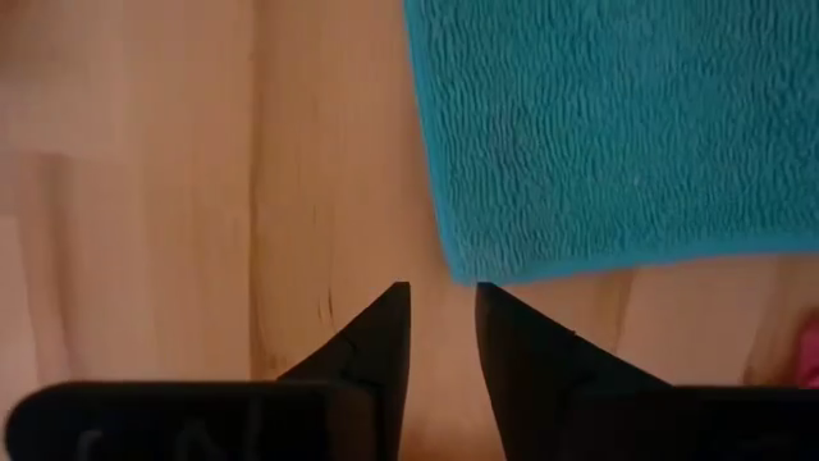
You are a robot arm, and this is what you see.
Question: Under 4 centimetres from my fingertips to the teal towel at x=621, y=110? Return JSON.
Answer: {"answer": false}

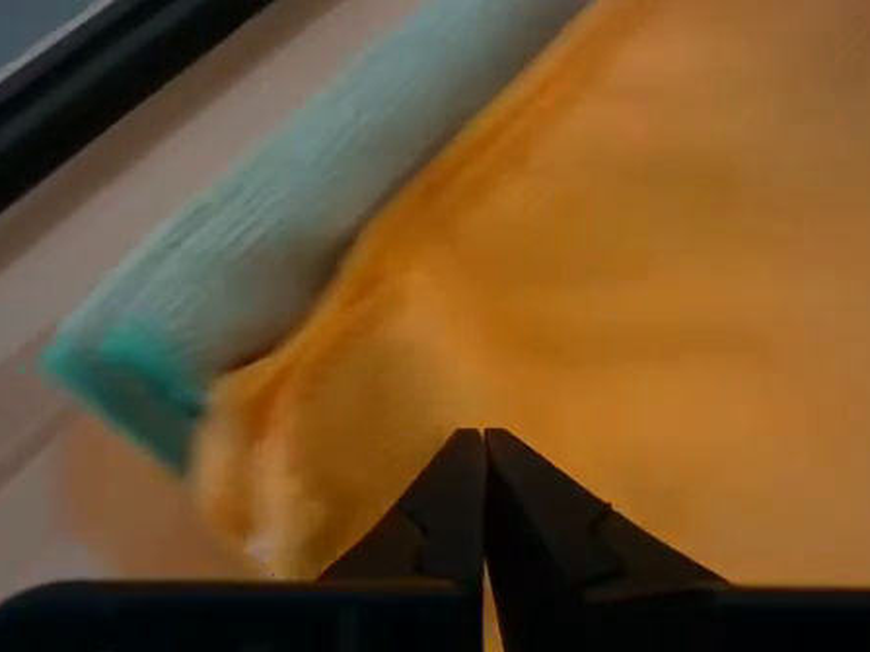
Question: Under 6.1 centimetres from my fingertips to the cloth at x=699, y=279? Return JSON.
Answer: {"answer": false}

